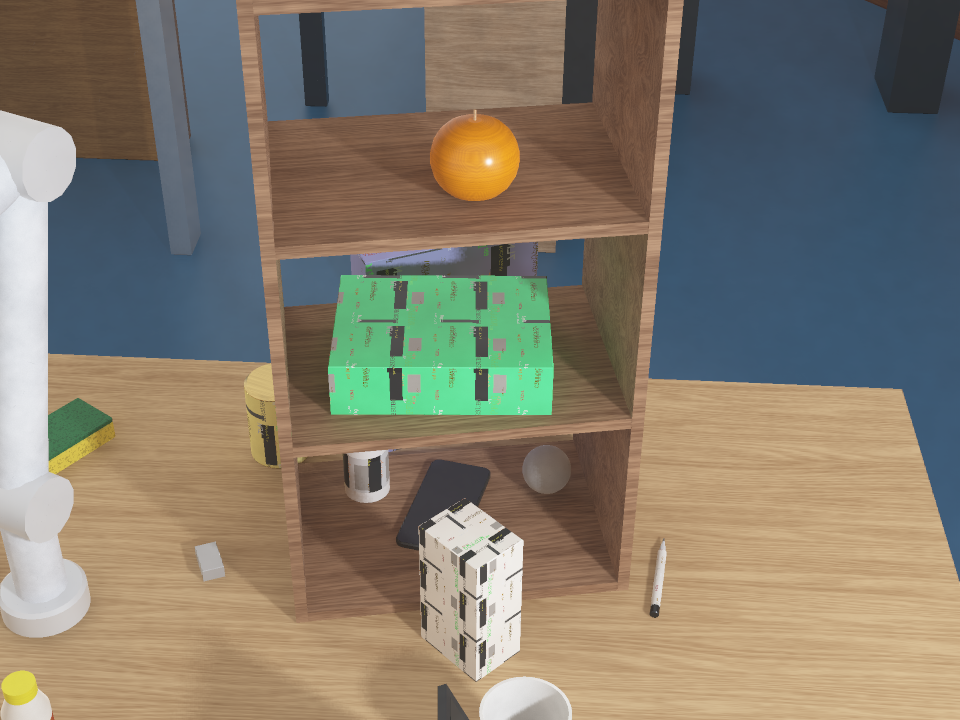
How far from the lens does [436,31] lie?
3.192 meters

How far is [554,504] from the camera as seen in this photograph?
165.8 centimetres

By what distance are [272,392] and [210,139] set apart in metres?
2.470

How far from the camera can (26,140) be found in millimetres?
1262

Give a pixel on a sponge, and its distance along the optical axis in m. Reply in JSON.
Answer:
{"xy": [76, 433], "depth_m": 1.730}

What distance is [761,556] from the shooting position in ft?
5.278

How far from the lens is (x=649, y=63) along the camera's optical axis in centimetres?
124.7

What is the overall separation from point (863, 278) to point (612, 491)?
6.778 feet

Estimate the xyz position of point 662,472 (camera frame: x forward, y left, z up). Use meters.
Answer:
(1.726, -0.220, -0.136)

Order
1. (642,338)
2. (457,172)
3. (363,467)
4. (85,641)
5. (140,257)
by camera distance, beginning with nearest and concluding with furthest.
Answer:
(457,172), (642,338), (85,641), (363,467), (140,257)

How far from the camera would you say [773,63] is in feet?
14.554

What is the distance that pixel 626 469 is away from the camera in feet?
4.814

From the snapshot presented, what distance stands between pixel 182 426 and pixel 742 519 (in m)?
0.698

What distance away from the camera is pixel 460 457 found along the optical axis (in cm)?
172.6

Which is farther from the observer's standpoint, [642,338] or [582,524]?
[582,524]

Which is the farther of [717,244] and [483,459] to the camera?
[717,244]

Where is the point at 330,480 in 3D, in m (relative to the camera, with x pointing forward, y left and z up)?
(1.690, 0.177, -0.142)

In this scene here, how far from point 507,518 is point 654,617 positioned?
0.694 feet

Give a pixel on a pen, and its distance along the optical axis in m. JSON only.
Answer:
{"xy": [658, 581], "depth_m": 1.561}
